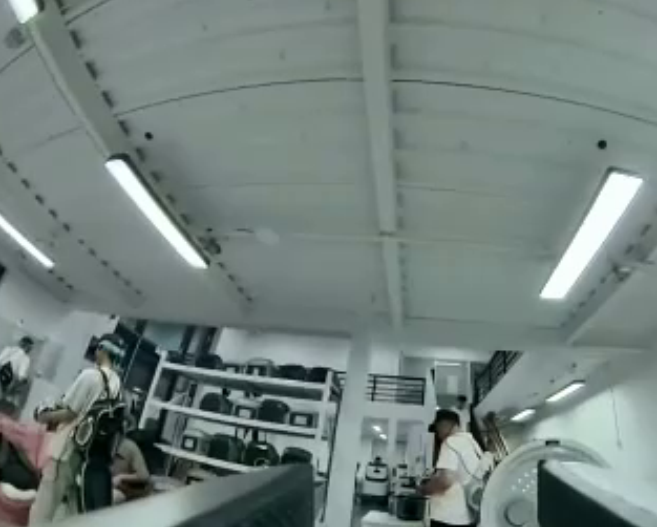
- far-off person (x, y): 454,494
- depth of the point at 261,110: 1.94 m
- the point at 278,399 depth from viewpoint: 3.05 m
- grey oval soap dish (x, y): grey oval soap dish not found
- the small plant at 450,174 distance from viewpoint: small plant not found
